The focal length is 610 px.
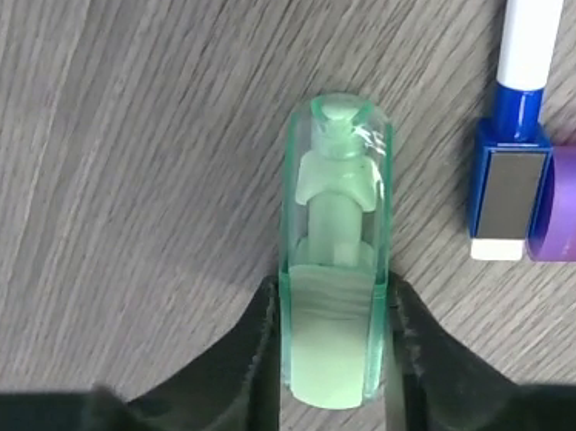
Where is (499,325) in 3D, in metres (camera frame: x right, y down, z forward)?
(0.055, 0.029, 0.152)

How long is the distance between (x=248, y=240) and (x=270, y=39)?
1.94 inches

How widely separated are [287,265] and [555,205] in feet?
0.187

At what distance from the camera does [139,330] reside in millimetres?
166

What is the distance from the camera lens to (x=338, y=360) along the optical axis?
139mm

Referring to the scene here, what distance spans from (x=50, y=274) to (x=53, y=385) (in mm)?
44

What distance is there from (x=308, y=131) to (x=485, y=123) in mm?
35

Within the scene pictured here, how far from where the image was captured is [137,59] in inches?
4.74

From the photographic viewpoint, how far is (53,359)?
176mm

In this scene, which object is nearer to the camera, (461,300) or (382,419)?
(461,300)

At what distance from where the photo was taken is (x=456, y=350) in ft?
0.312

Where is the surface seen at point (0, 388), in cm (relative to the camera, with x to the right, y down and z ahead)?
(-8.4, 5.1, 18.6)

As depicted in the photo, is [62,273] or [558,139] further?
[62,273]

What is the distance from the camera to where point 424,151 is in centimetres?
12.5

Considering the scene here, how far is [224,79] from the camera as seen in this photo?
0.396ft

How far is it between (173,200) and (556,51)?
0.087m

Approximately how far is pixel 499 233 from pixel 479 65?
1.34 inches

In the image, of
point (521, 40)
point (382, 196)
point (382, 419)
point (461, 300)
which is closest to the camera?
point (521, 40)

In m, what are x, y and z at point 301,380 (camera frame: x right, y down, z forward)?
(0.003, 0.039, 0.143)

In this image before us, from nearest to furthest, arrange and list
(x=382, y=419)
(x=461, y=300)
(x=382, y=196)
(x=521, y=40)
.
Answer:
(x=521, y=40) → (x=382, y=196) → (x=461, y=300) → (x=382, y=419)

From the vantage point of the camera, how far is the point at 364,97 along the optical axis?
0.119 metres

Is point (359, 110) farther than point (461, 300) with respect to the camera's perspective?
No

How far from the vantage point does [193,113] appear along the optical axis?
126 millimetres
